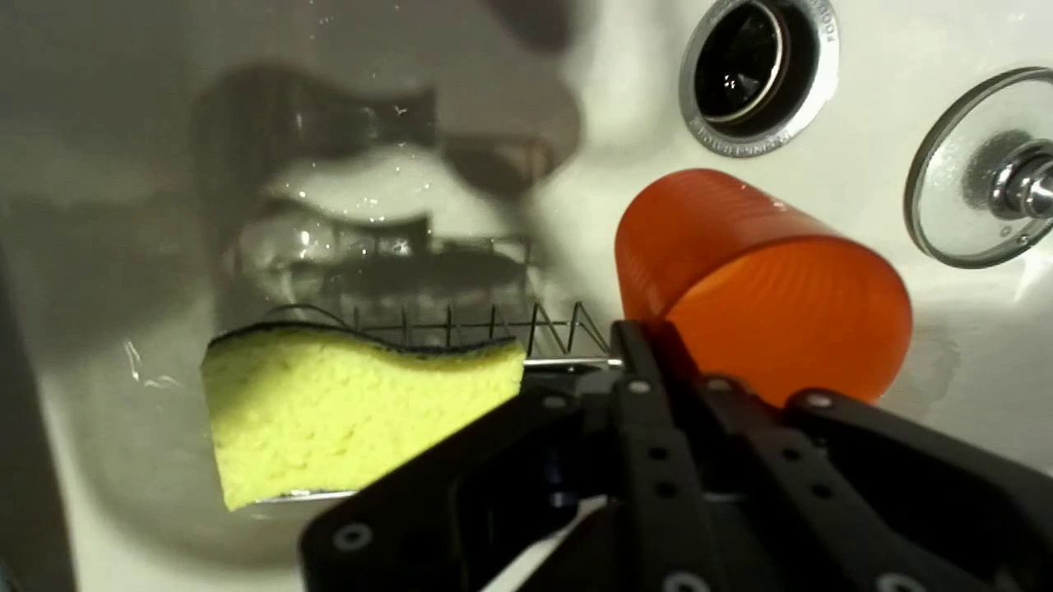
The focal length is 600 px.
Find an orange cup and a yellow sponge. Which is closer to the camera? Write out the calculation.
Orange cup: pixel (780, 298), depth ≈ 20.0 cm
Yellow sponge: pixel (331, 404), depth ≈ 22.4 cm
Compare the depths: 20.0 < 22.4
Closer to the camera: orange cup
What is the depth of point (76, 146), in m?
0.302
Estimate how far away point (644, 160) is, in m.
0.398
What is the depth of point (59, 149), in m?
0.301
